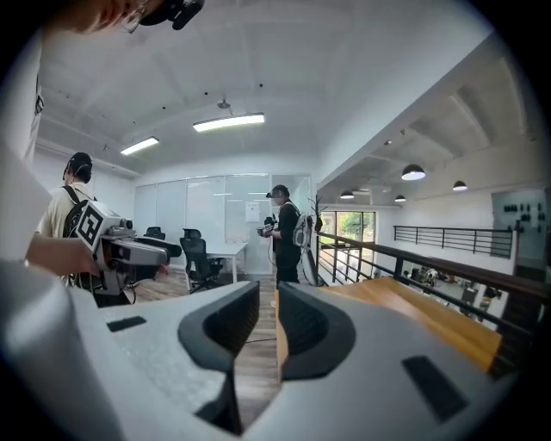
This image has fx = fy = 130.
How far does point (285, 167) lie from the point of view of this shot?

The camera is 2.93m from point (285, 167).

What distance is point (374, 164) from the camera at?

Approximately 4.11m.

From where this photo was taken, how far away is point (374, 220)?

Point (374, 220) sits about 6.19m away.

